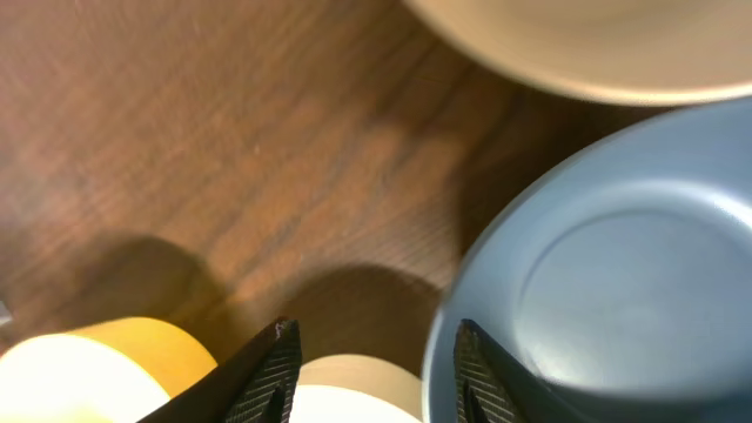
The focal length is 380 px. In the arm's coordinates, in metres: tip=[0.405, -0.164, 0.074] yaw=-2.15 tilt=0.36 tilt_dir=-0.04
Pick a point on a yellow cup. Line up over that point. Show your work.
Yellow cup: pixel (98, 374)
Spot straight below the gripper: (408, 264)
Error right in the image ≈ -0.134 m
Error up in the image ≈ -0.048 m
Image right, in the arm's axes = (cos(yaw), sin(yaw)) = (cos(-2.15), sin(-2.15)) = (-0.547, -0.837)
Image up, in the arm's axes = (-sin(yaw), cos(yaw)) = (0.837, -0.547)
Move = error right · image right + error up · image up = -0.134 · (-0.547, -0.837) + (-0.048) · (0.837, -0.547) = (0.033, 0.138) m
Goal = tip + move = (0.405, -0.164) + (0.033, 0.138) = (0.438, -0.026) m
Length of the move = √(0.033² + 0.138²) = 0.142 m
Already lined up (within 0.02 m)? 0.142 ≥ 0.02, so no
